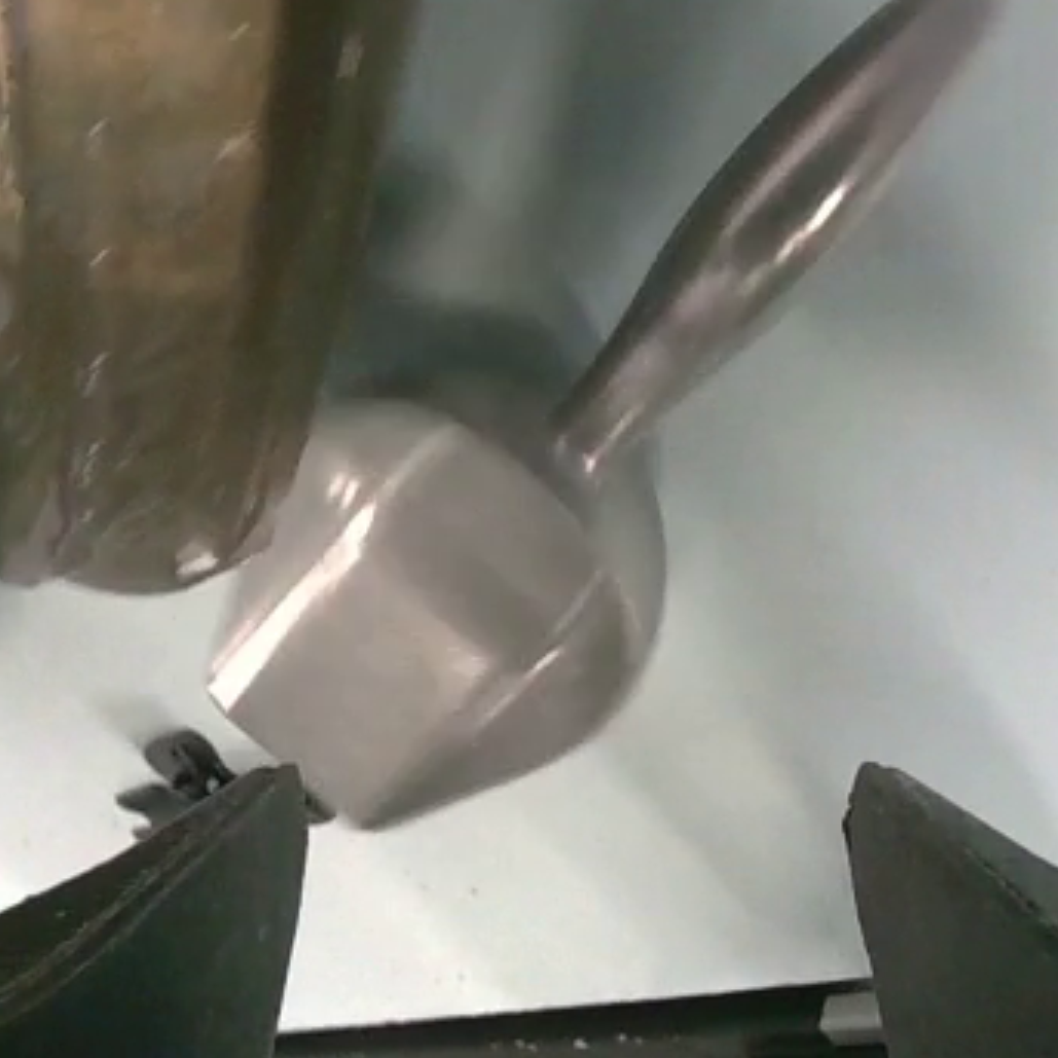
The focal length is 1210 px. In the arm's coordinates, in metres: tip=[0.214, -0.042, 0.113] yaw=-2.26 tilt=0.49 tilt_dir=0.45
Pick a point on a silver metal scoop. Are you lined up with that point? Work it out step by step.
Silver metal scoop: at (458, 584)
Where the gripper would land: (818, 426)
Offset right in the image ≈ -0.049 m
Offset up in the image ≈ -0.019 m
Image right, in the arm's axes = (cos(yaw), sin(yaw)) = (cos(-2.26), sin(-2.26)) = (-0.636, -0.772)
Image up, in the arm's axes = (-sin(yaw), cos(yaw)) = (0.772, -0.636)
Move = offset right × image right + offset up × image up = -0.049 × (-0.636, -0.772) + (-0.019) × (0.772, -0.636) = (0.016, 0.050) m
Goal = tip + move = (0.214, -0.042) + (0.016, 0.050) = (0.230, 0.008) m
Length of the move = √(0.016² + 0.050²) = 0.052 m
Lined up (within 0.02 m)? 0.052 ≥ 0.02, so no
